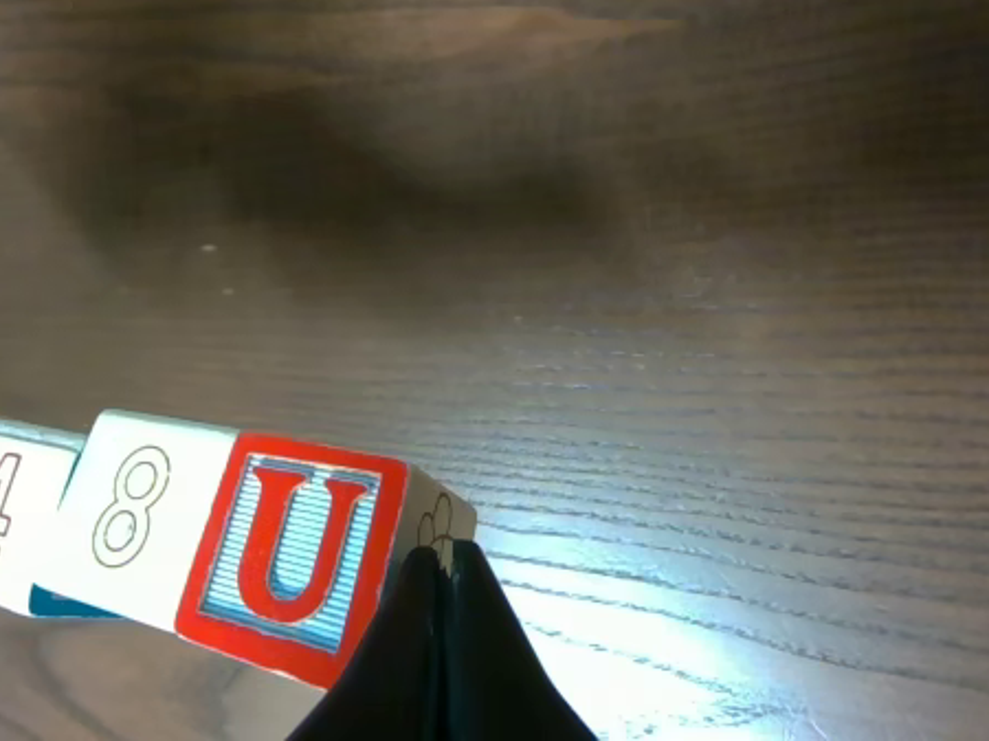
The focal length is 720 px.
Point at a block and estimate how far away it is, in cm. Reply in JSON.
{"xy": [324, 509], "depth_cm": 9.6}
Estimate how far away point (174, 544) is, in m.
0.102
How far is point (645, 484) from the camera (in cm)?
19.6
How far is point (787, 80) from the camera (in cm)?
17.9
